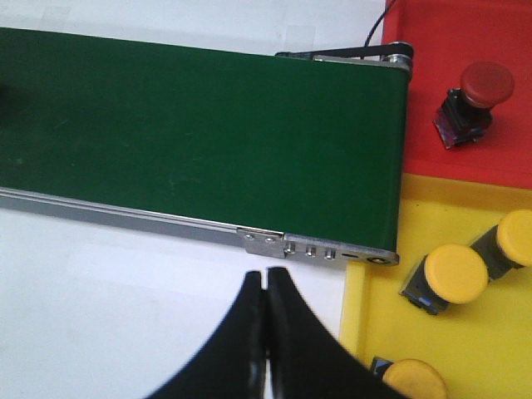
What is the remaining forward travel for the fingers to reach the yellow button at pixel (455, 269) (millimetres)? ~131 millimetres
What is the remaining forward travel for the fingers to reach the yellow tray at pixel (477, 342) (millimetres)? ~156 millimetres
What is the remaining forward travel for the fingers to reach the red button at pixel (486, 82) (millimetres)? ~221 millimetres
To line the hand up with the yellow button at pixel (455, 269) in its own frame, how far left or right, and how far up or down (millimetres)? right by 118 millimetres / down by 69 millimetres
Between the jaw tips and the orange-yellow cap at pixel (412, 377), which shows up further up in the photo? the jaw tips
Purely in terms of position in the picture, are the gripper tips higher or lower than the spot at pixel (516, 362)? higher
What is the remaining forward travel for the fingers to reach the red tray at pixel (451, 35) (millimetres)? ~349 millimetres
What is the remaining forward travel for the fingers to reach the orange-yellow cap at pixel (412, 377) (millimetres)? ~90 millimetres
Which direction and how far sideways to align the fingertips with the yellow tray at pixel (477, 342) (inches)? right by 6.2 inches
